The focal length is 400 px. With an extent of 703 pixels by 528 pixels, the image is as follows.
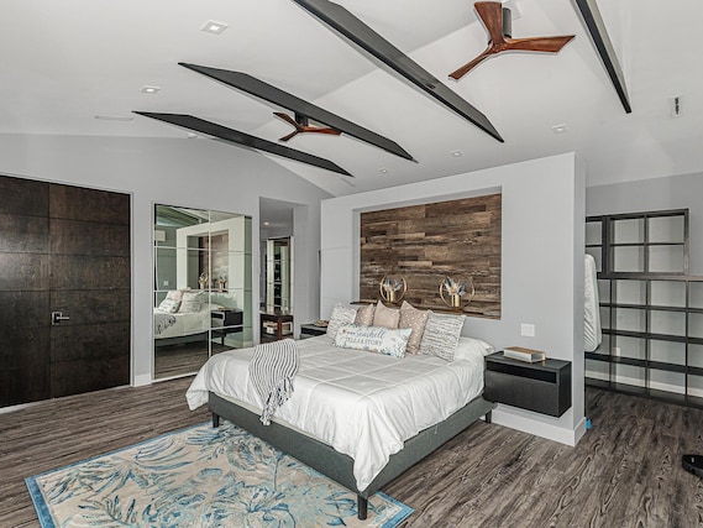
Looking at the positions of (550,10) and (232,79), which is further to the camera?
(232,79)

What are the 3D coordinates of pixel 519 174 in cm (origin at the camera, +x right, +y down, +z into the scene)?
(163, -87, 395)

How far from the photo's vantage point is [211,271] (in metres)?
5.81

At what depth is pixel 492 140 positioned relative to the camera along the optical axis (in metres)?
4.65

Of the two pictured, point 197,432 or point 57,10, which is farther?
point 197,432

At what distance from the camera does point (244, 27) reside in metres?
2.66

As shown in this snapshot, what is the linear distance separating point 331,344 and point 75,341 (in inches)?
119

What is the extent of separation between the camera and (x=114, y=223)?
4858 mm

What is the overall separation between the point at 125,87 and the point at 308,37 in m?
1.74

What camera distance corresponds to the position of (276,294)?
33.6ft

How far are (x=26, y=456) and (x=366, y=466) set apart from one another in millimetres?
2831

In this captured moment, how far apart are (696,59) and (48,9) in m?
4.41

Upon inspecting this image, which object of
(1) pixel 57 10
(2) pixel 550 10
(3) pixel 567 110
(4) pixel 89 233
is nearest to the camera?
(1) pixel 57 10

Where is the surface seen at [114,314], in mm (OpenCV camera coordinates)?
(-2970, 633, 4862)

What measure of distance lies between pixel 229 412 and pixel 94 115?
328cm

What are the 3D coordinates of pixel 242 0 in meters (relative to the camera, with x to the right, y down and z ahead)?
(-0.66, -1.58, 2.37)

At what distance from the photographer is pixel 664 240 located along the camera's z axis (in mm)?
5031

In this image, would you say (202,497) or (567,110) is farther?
(567,110)

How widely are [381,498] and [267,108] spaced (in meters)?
3.83

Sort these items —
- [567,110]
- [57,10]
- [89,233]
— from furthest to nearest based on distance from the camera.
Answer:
[89,233] > [567,110] > [57,10]

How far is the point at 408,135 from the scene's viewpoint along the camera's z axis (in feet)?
15.8

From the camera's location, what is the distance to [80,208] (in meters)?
4.59

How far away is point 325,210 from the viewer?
19.6ft
